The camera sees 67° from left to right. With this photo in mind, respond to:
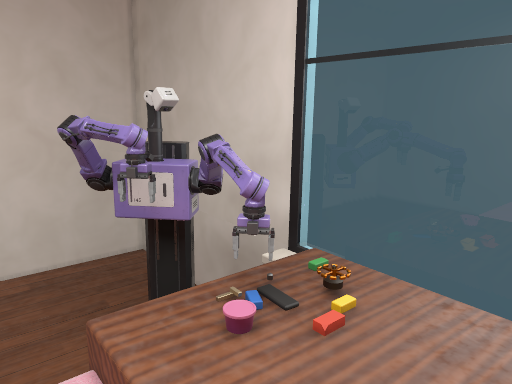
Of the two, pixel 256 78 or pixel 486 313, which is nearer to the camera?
pixel 486 313

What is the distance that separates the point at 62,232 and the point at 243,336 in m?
2.642

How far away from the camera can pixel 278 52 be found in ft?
6.490

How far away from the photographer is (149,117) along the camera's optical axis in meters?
1.625

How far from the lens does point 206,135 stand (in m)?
2.588

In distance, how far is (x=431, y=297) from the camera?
4.224 feet

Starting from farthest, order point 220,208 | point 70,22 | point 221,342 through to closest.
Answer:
point 70,22 > point 220,208 > point 221,342

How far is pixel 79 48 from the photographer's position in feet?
9.906

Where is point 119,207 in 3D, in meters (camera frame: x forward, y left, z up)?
(1.651, 0.587, -0.067)

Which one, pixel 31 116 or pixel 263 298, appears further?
pixel 31 116

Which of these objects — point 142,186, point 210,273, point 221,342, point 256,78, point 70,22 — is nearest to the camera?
point 221,342

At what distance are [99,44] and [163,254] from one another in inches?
82.65

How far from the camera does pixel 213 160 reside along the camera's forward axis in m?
1.334

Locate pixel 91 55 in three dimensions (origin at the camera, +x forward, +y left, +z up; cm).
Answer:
(308.4, 132.0, 109.6)

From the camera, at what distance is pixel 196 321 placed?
1117 millimetres

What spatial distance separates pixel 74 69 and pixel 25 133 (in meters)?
0.621

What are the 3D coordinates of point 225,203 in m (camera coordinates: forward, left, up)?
(2.515, 0.200, -0.075)

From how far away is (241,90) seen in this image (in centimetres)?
224.6

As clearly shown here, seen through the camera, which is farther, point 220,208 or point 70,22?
point 70,22

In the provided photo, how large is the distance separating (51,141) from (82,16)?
3.292 feet

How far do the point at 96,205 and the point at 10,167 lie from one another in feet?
2.323

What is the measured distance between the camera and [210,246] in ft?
8.938

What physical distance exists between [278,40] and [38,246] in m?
2.479
